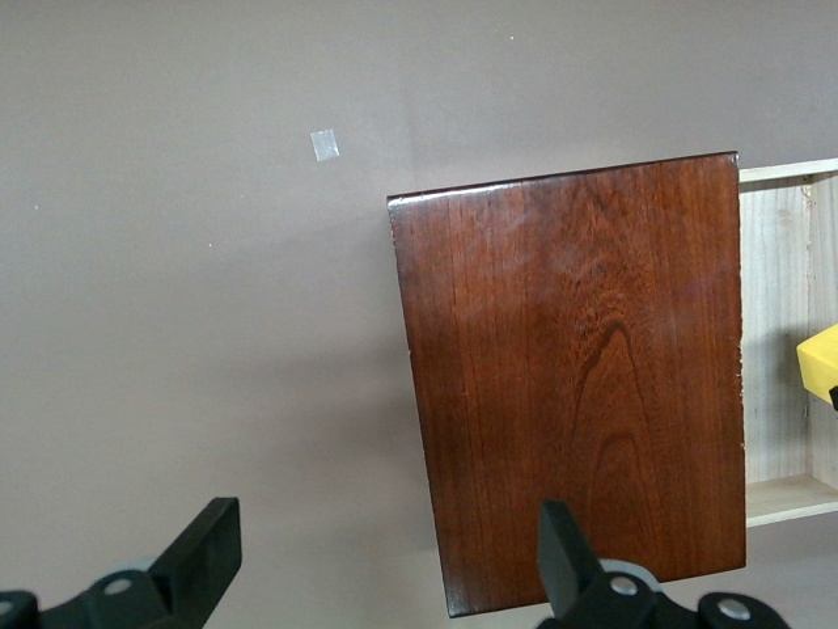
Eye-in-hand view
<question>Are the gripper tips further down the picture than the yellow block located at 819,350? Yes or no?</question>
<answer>Yes.</answer>
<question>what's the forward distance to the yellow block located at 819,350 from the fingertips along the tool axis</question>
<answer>276 mm forward.</answer>
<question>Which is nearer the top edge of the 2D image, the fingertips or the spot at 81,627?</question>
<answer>The fingertips.</answer>
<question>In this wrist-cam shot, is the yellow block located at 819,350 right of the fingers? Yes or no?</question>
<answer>yes</answer>
